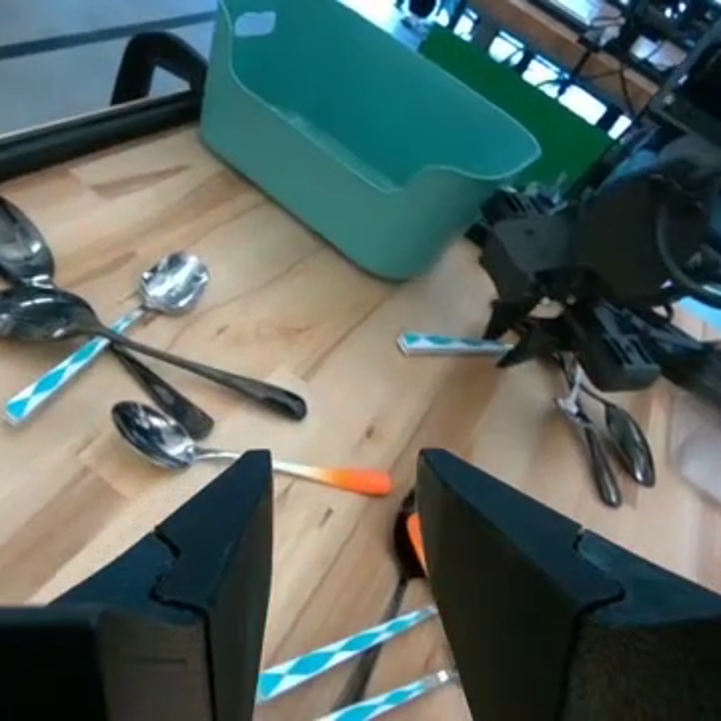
By how much, and which way, is the dark spoon at <7, 239> off to the side of the gripper?
Options: 175 mm right | 175 mm left

175 mm left

Give me the range from the camera to the dark spoon at <7, 239>.
Options: 745 mm | 379 mm | 1465 mm | 193 mm

379 mm

Exercise: find the lateral displacement from the fingertips to the thin handle at <273, 397>. Roughly is fine.

19 mm left.

how far till the fingertips are even with the thin handle at <273, 397>
Options: 155 mm | 273 mm

273 mm

